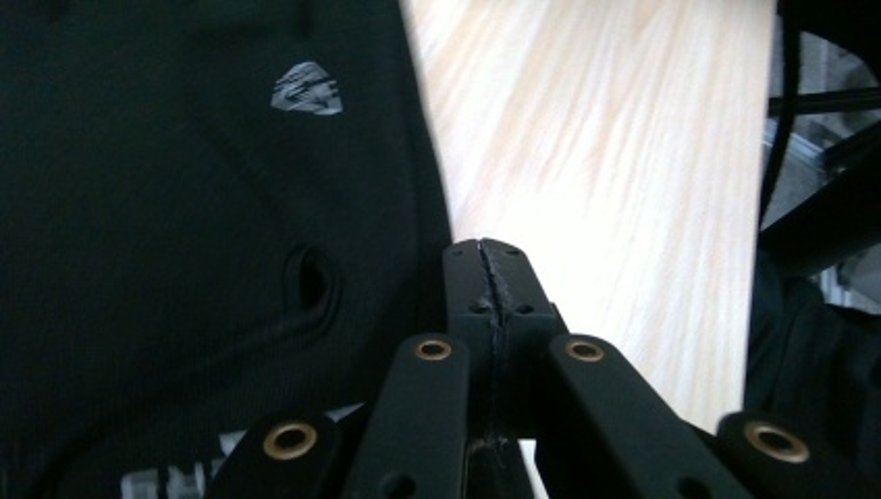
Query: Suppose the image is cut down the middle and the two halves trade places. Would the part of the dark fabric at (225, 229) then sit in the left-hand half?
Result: no
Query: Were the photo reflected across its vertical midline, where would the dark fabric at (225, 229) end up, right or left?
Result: right
